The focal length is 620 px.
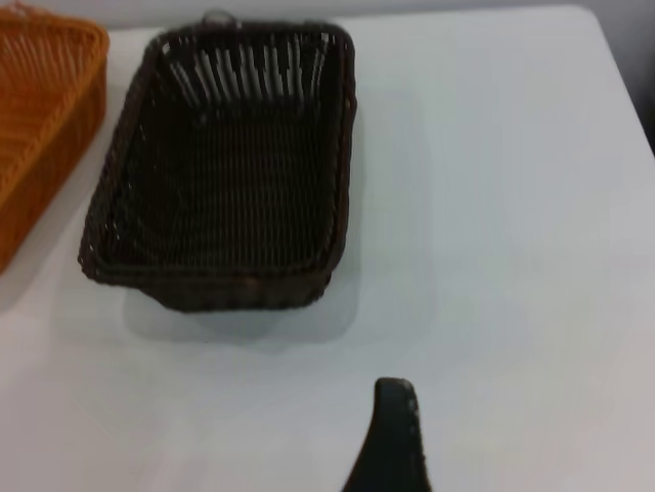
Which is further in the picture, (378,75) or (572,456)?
(378,75)

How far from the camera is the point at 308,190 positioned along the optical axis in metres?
0.55

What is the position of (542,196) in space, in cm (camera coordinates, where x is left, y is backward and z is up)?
(-18.0, -51.0, 4.5)

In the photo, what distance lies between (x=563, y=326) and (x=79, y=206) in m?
0.41

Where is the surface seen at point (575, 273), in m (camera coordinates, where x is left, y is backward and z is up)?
(-0.191, -0.473, -0.016)

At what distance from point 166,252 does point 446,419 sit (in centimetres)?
25.9

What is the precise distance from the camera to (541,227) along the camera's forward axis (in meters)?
0.49

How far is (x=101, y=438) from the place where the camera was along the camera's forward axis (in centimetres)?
43.0

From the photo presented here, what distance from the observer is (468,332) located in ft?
1.48

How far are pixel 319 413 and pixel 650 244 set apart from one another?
28.4cm

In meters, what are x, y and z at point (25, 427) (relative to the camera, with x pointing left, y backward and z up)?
(0.207, -0.438, -0.123)

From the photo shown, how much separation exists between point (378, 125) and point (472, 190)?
10.6 centimetres

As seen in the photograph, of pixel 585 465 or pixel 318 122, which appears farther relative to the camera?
pixel 318 122

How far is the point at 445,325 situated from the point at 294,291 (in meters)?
0.11

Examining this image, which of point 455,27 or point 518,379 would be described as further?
point 455,27

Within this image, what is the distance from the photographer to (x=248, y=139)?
58.8cm

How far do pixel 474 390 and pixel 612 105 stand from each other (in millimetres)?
305

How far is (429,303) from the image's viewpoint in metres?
0.46

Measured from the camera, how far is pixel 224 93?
1.988 ft

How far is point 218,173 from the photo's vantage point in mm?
569

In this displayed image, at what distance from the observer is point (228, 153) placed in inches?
22.89
